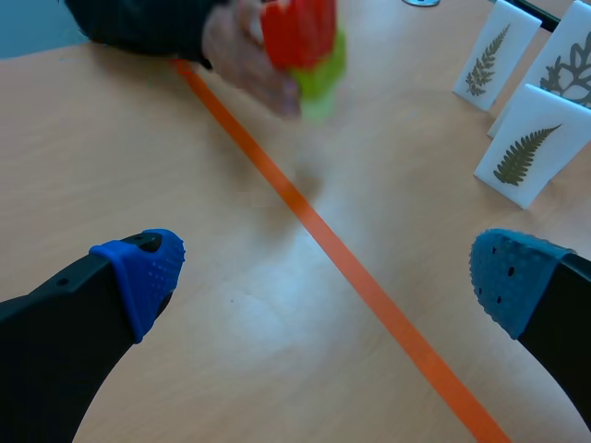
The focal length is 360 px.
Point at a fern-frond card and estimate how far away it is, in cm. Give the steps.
Pixel: (545, 131)
Edge pixels: (510, 198), (563, 98)
Size in the image = sqrt((563 - 510)^2 + (198 - 98)^2) = 113 px
Physical size ≈ 10.4 cm
Distance = focal length * physical size / size in the image = 360 * 10.4 / 113 = 33.1 cm
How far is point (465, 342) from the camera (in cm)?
27.9
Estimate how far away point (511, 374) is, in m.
0.27
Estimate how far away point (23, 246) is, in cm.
30.2
